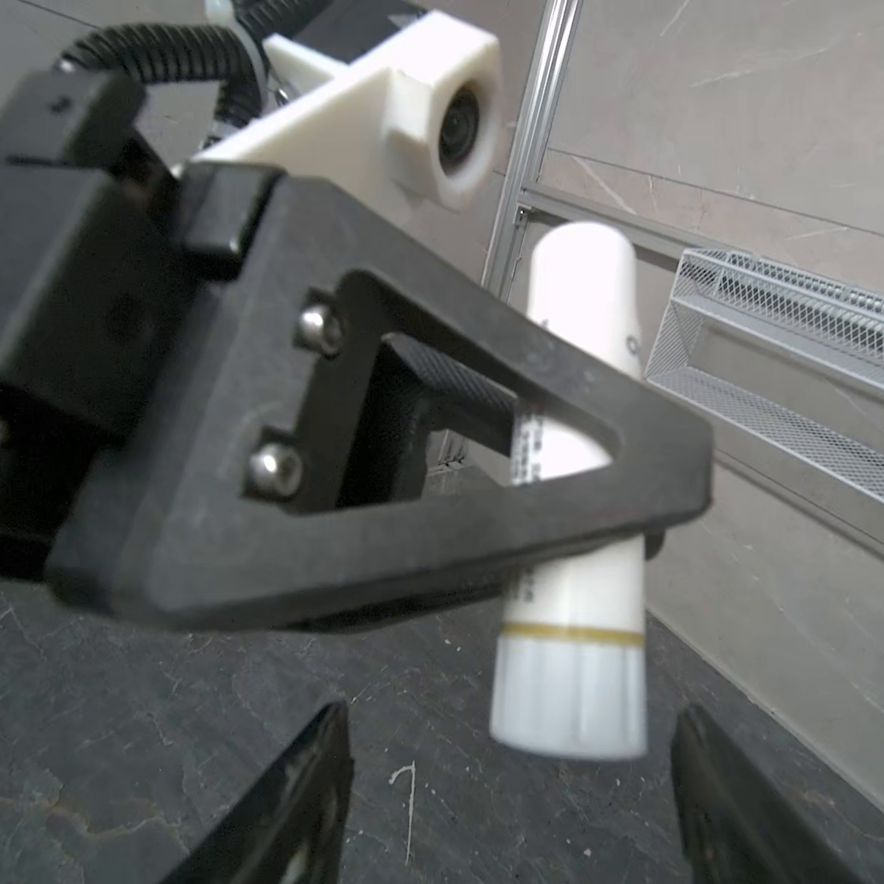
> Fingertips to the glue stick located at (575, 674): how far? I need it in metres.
0.030 m
